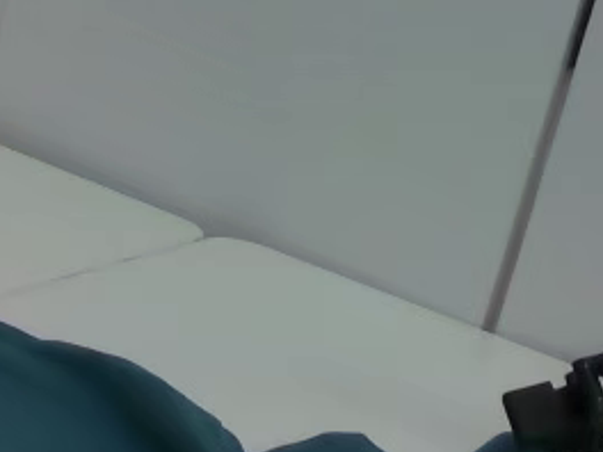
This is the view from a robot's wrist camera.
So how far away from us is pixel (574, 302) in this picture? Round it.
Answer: It's about 82 cm away.
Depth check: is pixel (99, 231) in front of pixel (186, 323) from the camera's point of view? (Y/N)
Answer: N
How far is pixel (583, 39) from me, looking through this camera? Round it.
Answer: Somewhere near 78 cm.
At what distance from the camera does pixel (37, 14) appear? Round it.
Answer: It's about 93 cm away.
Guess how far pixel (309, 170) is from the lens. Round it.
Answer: 86 cm, roughly.
